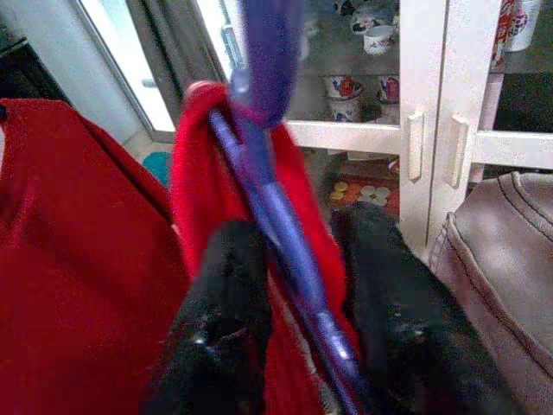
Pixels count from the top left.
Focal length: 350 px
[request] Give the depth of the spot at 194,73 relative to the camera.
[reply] ~109.7cm.
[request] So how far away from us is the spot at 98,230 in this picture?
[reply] ~34.1cm.
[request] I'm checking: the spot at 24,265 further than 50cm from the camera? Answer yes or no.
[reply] No.
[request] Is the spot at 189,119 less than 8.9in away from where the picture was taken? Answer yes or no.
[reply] Yes.
